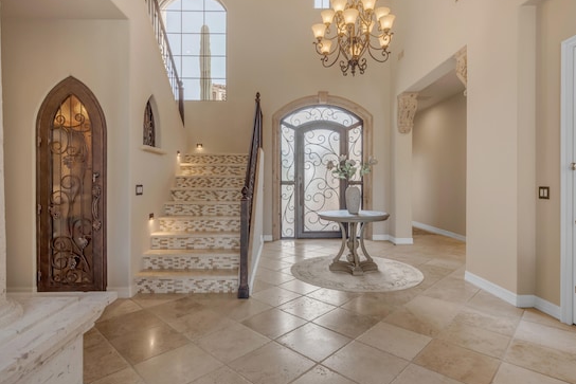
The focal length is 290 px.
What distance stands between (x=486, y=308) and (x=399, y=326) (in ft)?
3.54

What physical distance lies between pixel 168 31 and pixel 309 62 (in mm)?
3122

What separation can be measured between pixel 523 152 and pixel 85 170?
15.1ft

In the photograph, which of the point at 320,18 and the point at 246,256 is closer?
the point at 246,256

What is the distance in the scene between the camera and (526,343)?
2.27 m

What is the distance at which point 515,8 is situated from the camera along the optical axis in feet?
9.73

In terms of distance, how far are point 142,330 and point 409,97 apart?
5800 millimetres

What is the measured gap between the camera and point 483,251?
3.49m

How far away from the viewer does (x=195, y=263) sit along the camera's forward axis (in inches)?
139

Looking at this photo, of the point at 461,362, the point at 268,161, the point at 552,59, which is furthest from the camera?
the point at 268,161

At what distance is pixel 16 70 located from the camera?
3.13 meters

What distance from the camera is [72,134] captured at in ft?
10.6

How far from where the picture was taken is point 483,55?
11.3ft

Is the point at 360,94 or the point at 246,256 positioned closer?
the point at 246,256

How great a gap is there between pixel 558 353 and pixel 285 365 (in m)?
1.97

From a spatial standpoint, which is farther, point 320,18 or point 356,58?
point 320,18

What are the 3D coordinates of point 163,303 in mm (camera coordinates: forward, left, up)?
(3044, 1292, -1156)

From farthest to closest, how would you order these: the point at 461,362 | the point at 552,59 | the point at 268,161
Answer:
the point at 268,161 > the point at 552,59 > the point at 461,362

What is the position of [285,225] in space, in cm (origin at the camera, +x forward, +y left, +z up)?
(648, 6, -75)

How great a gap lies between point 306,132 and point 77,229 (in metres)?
4.61

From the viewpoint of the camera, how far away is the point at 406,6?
549cm

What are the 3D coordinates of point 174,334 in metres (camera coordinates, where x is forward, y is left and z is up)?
(2.40, 0.93, -1.17)

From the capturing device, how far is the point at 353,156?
6.52m
